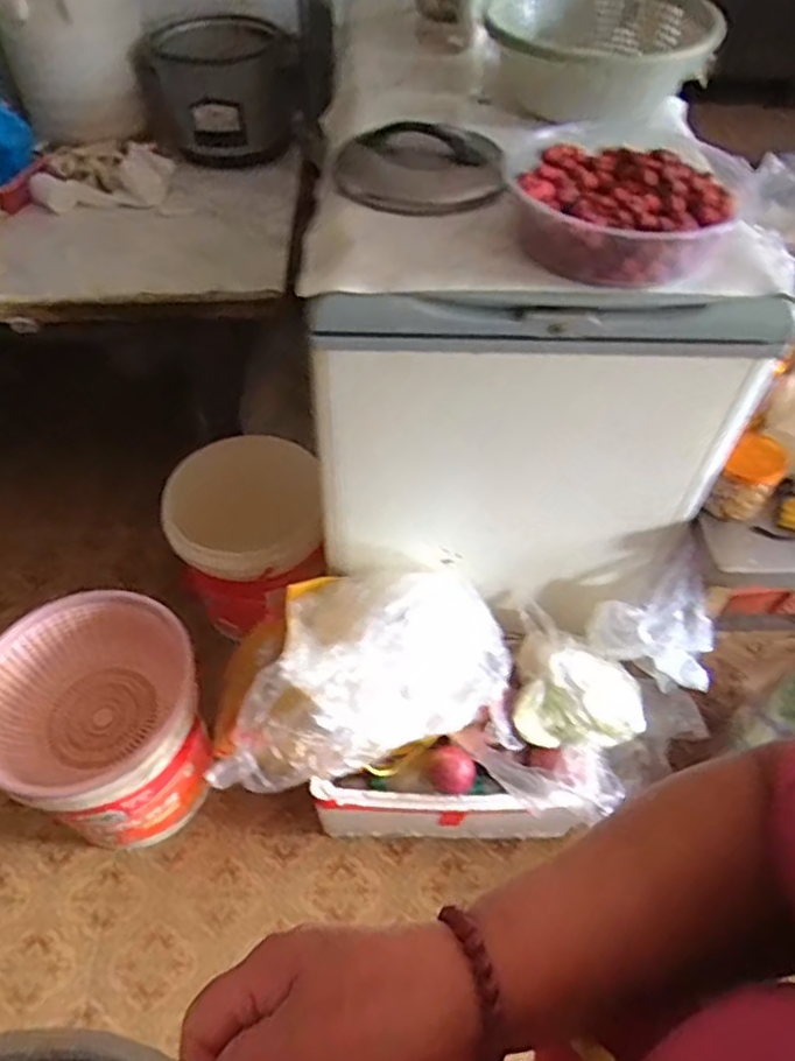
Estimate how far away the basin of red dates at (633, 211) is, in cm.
87.0
